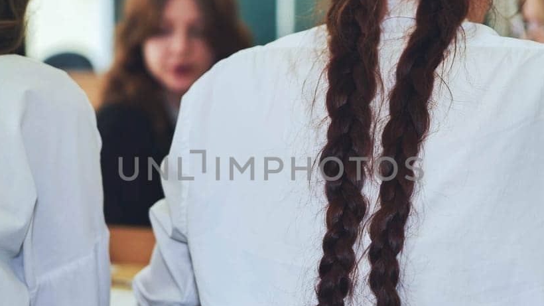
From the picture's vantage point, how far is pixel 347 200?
3.04 ft

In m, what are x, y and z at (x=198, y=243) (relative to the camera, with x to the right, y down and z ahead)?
(-0.09, 0.11, 1.04)

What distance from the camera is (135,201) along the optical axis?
2212 mm

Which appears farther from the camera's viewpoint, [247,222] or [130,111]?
[130,111]

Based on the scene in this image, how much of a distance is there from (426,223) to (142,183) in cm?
141

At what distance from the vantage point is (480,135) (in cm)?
90

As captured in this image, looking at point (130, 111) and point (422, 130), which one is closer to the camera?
point (422, 130)

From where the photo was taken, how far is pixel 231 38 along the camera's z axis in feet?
8.29

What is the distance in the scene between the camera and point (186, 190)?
1051 millimetres

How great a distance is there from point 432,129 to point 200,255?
0.31 meters

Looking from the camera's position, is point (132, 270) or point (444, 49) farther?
point (132, 270)

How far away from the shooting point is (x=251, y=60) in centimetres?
102

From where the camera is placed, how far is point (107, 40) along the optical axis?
5444 millimetres

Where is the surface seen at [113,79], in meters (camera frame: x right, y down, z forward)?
(-0.44, -0.20, 2.44)

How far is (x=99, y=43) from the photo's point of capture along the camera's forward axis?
546 cm

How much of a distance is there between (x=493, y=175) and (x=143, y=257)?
1.17m

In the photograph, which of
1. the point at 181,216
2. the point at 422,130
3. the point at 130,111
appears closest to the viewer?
the point at 422,130

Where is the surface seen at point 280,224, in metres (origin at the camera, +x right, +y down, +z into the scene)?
(0.01, 0.08, 0.97)

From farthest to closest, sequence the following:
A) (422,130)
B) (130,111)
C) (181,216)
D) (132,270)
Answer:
(130,111) > (132,270) > (181,216) > (422,130)

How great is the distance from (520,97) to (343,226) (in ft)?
0.74

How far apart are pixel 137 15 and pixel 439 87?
170 cm

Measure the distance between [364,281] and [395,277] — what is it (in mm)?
40

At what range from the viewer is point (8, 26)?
1105 millimetres
